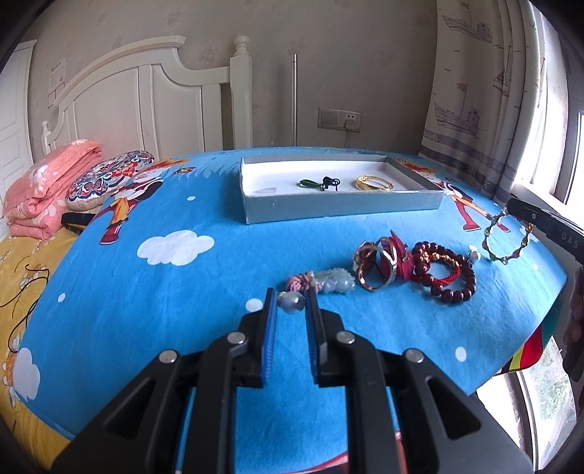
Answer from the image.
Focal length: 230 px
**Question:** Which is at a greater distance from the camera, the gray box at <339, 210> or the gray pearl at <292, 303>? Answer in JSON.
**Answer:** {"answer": "gray box"}

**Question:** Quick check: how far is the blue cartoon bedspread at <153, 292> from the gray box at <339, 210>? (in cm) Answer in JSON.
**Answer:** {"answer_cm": 21.7}

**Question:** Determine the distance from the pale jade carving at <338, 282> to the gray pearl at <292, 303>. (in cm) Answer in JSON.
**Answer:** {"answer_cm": 6.3}

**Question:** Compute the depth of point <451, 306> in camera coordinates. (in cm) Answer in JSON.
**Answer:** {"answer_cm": 15.3}

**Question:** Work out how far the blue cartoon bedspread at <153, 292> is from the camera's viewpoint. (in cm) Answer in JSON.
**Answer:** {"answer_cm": 16.3}

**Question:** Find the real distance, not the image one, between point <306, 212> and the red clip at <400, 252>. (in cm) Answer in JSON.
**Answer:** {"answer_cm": 12.2}

